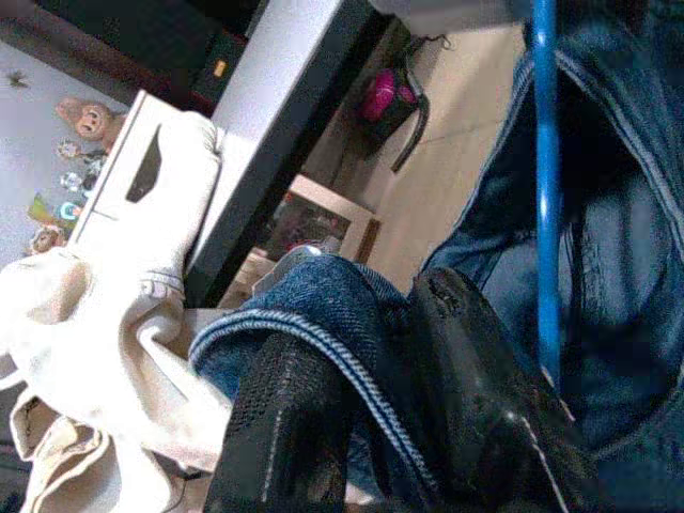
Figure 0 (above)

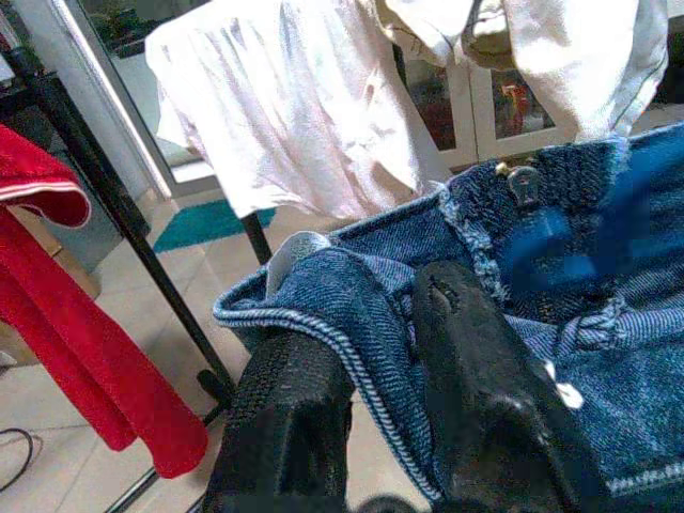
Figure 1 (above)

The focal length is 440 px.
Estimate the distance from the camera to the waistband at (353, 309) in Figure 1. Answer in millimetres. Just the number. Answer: 74
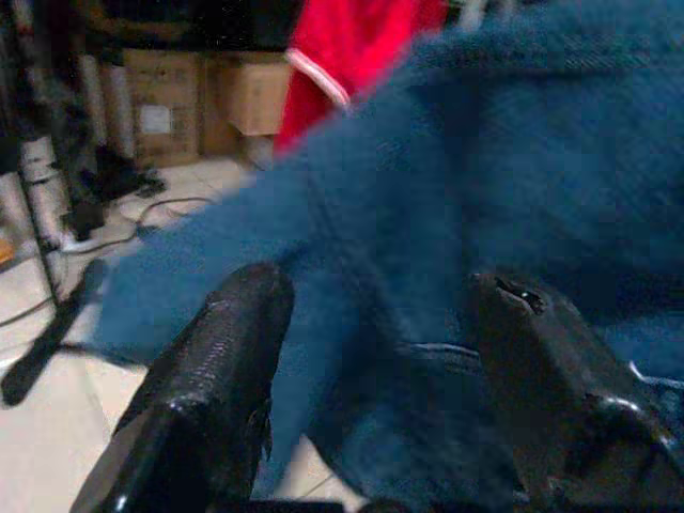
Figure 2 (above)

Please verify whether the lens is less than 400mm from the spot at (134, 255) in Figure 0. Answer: yep
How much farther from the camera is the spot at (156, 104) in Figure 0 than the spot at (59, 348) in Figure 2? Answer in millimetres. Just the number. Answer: 332
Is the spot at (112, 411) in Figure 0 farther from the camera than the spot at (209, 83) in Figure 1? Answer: nope
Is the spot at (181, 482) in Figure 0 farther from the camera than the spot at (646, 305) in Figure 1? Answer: yep
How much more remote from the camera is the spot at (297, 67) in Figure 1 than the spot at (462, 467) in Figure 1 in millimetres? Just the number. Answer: 393
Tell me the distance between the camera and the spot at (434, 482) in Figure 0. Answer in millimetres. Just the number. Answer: 65
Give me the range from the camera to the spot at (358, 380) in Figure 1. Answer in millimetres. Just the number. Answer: 69
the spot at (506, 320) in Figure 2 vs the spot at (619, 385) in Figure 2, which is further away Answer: spot at (506, 320) in Figure 2
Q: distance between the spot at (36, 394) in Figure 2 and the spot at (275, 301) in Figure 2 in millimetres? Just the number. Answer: 942
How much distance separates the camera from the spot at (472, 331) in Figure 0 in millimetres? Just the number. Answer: 69
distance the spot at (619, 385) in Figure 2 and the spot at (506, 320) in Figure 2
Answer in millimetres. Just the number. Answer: 23
